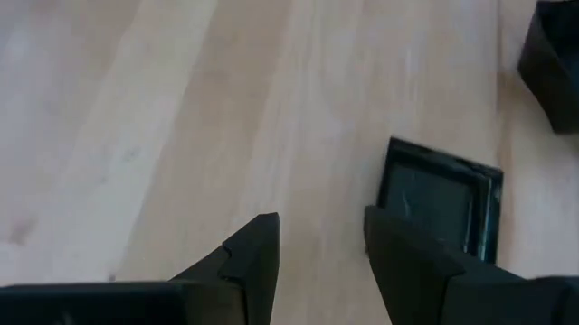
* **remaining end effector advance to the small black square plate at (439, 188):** 49 mm
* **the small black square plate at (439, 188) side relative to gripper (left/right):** Right
